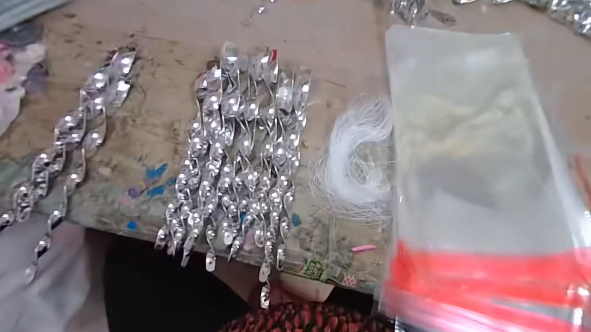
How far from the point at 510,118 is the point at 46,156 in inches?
25.42

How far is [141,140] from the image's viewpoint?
1.314 feet

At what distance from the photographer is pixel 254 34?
1.597 feet

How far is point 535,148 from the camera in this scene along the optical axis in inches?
15.76

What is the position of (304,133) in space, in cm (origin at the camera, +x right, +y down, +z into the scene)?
(1.4, -4.8, 41.7)

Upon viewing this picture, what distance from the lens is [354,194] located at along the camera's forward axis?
1.237ft

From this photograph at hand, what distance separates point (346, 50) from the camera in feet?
1.576

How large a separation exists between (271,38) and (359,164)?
272mm

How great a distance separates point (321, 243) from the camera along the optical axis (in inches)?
14.08

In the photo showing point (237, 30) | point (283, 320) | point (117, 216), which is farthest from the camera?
point (237, 30)

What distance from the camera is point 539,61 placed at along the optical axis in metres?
0.484

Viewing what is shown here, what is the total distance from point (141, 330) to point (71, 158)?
0.861ft

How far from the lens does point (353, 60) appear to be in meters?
0.472

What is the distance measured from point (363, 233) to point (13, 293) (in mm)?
646

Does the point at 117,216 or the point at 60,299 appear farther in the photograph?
the point at 60,299

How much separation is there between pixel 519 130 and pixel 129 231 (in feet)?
1.818

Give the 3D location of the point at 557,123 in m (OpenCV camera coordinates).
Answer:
(0.409, -0.066, 0.440)

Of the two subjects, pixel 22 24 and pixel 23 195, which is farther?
pixel 22 24

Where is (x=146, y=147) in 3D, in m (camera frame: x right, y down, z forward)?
(-0.212, -0.027, 0.397)

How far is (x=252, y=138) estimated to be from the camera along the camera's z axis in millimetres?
385

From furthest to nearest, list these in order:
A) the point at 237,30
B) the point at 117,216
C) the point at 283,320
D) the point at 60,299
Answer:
the point at 60,299 > the point at 237,30 > the point at 117,216 > the point at 283,320

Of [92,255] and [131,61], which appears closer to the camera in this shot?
[131,61]

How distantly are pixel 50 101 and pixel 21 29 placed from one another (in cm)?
15.9
